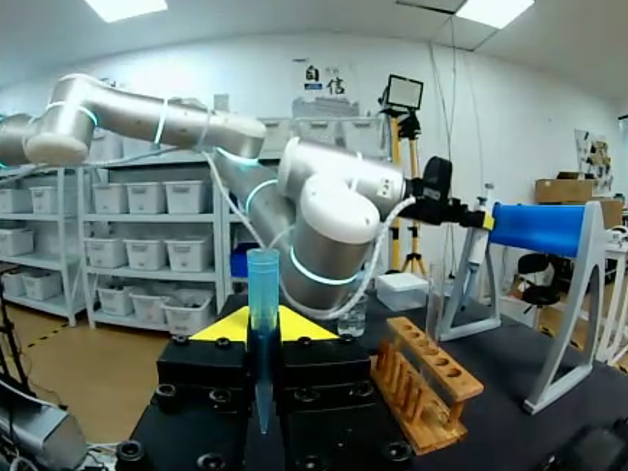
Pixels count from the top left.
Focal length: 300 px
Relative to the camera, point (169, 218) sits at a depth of 1949 mm.
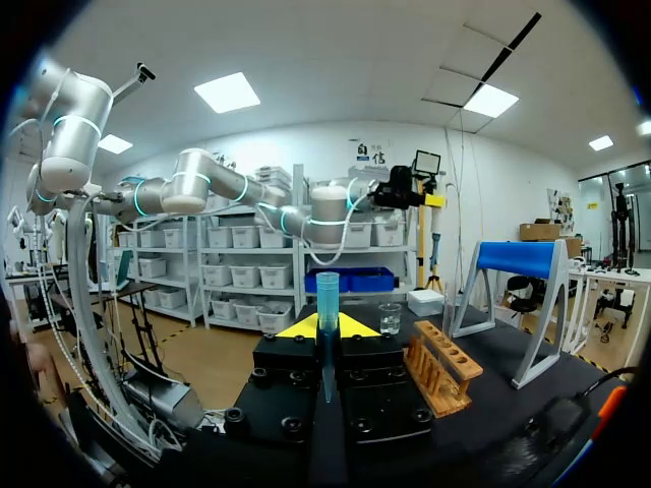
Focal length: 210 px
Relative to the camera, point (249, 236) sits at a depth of 2146 mm.
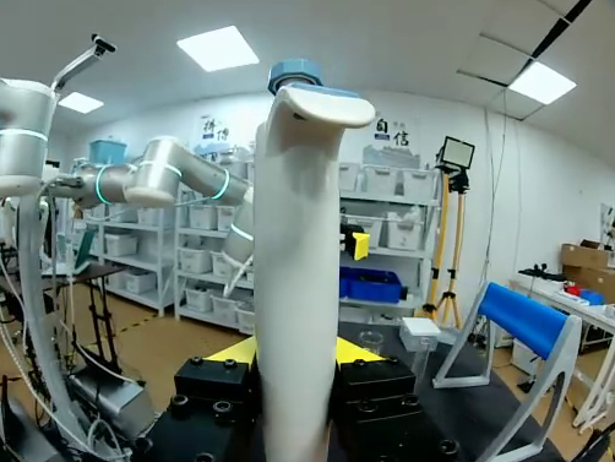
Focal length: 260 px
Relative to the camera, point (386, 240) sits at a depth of 2022 mm.
